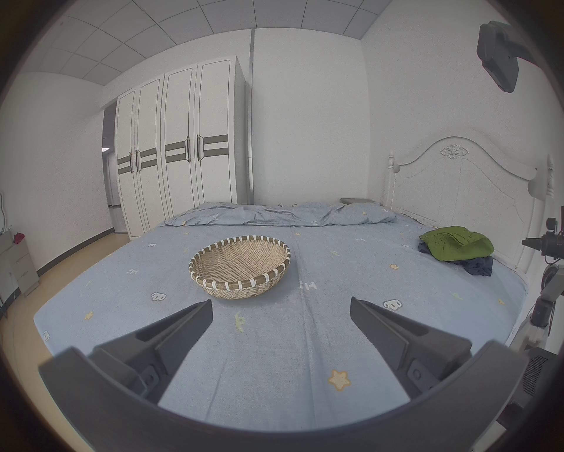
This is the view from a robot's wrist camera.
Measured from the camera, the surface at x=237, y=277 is 43.2 centimeters away.
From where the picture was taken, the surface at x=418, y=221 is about 95.6 centimeters away.
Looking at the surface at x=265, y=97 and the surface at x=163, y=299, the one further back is the surface at x=265, y=97.
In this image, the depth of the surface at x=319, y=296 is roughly 35.5 centimeters.
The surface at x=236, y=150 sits 130.2 centimeters from the camera.
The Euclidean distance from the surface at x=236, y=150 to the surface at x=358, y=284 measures 141.8 centimeters.
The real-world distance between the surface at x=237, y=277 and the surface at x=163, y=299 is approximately 21.8 centimeters.
